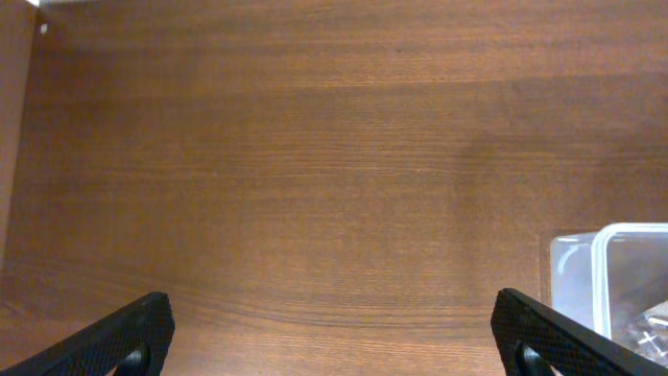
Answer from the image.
From where the picture was taken, the spot at pixel 132,66 is about 45 cm away.
The spot at pixel 109,282 is at a depth of 41 cm.
From where the picture was taken, the spot at pixel 594,228 is about 34 cm away.
The distance between the camera and the spot at pixel 6,222 comes out to 44 cm.
